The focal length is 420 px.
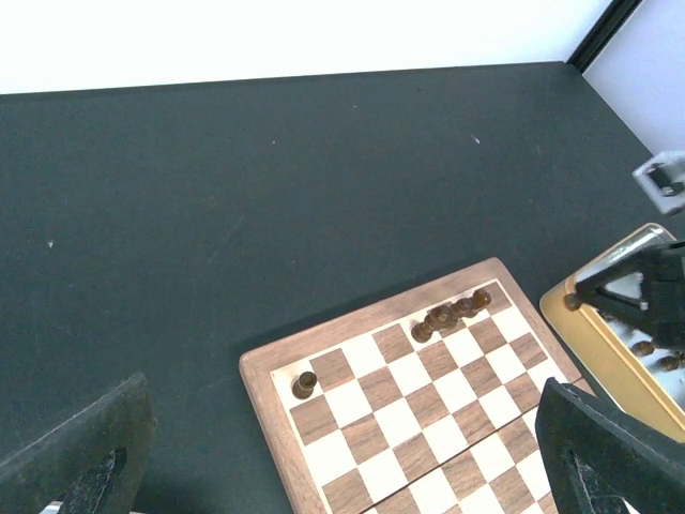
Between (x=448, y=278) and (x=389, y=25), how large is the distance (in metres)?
0.376

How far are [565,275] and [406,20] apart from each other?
401 millimetres

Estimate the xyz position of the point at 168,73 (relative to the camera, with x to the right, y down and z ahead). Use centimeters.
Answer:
(-21.6, -22.9, 51.1)

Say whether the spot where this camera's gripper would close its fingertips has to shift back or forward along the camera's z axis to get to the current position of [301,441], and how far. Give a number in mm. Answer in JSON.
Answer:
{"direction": "forward", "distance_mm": 220}

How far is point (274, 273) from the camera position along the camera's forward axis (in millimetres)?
410

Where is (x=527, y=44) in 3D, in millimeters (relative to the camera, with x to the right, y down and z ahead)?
(314, -369, 712)

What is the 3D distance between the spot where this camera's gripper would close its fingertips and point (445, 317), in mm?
260

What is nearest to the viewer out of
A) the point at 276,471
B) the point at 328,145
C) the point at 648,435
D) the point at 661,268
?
the point at 648,435

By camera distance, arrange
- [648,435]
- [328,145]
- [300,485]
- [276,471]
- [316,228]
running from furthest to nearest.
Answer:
[328,145], [316,228], [276,471], [300,485], [648,435]

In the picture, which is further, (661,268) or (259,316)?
(259,316)

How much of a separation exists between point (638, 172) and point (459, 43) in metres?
0.456

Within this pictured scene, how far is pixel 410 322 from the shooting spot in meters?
0.388

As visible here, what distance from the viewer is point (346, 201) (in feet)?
1.554

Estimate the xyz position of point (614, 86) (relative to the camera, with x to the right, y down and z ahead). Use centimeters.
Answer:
(48.8, -31.3, 74.8)

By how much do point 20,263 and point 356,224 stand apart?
1.033ft

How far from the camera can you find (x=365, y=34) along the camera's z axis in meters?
0.572

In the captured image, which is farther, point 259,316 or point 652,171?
point 259,316

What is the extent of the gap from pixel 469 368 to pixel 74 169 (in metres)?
0.431

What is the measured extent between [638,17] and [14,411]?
97.7cm

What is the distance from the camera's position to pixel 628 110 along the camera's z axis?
0.734 metres

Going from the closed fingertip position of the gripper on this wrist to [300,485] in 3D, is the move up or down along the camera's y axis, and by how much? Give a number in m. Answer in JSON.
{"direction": "down", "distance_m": 0.130}

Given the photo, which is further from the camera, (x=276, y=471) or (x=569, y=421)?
(x=276, y=471)

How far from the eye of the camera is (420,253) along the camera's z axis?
1.512 feet

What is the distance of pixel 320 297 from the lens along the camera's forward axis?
0.408 metres

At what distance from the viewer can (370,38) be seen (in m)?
0.579

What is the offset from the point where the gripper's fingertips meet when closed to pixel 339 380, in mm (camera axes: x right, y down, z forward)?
(-4, 66, 250)

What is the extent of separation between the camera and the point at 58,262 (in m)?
0.368
